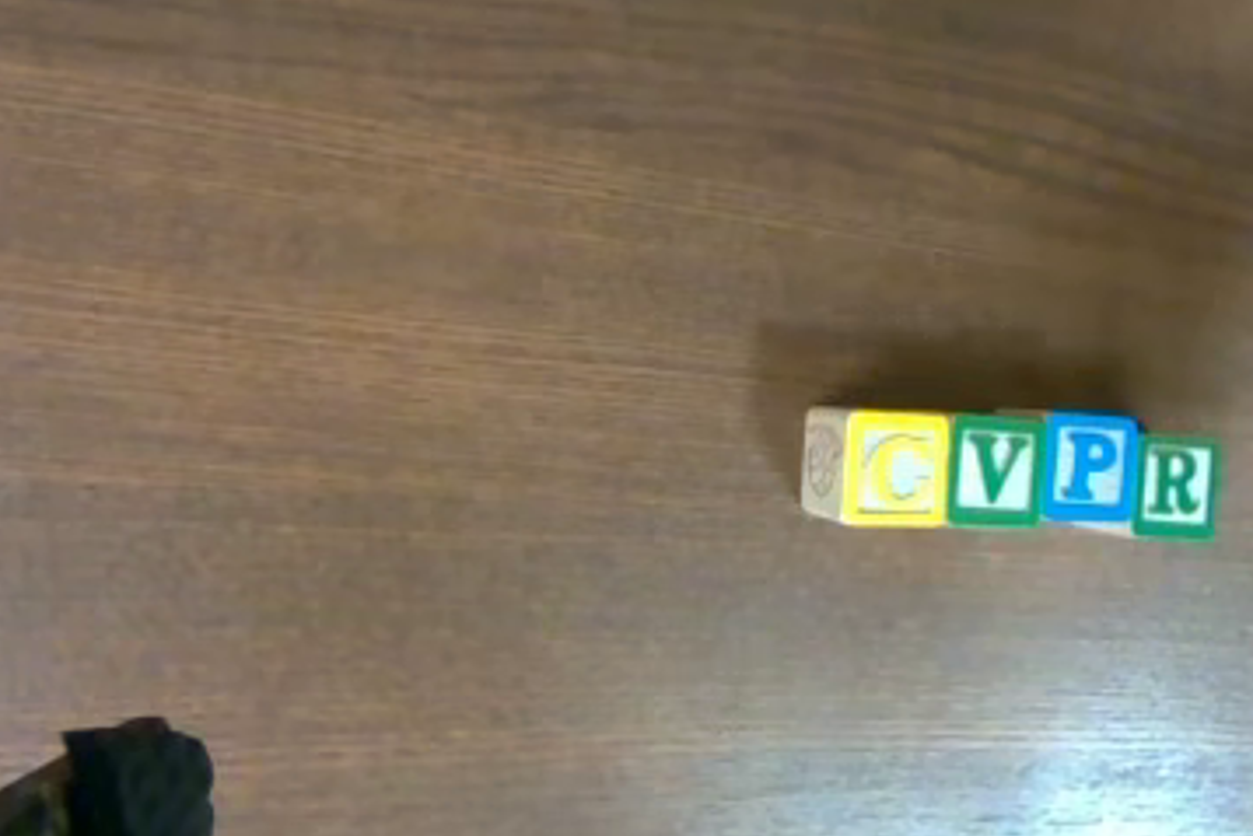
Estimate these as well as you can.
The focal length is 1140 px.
Operator: What's the minimum gripper opening that fits around the yellow block at 894,442? Tell me briefly.
Robot: Probably around 0.027 m.
